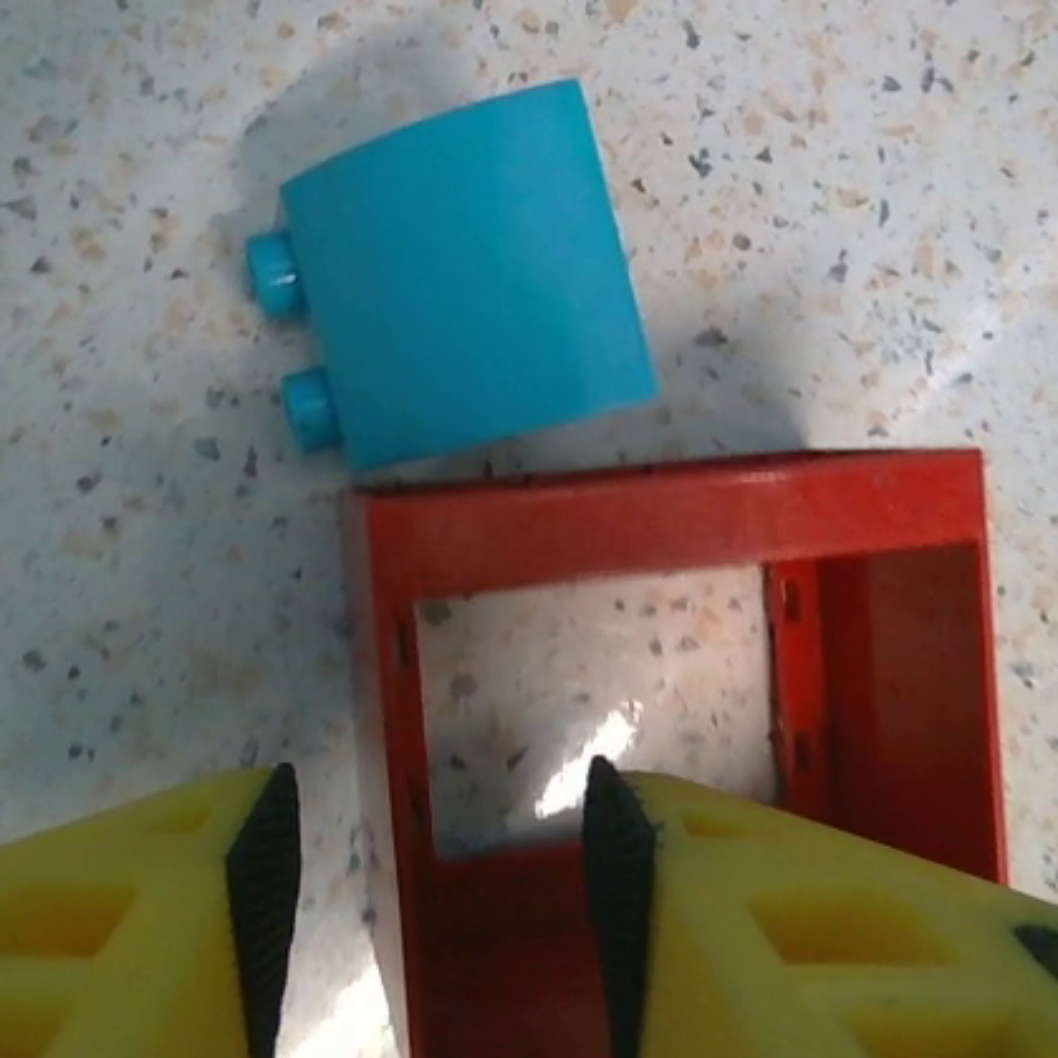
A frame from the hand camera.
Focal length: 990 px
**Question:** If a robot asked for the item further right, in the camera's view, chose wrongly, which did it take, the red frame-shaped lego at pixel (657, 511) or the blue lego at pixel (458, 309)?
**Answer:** The blue lego

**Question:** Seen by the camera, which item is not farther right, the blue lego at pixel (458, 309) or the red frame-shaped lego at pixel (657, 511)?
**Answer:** The blue lego

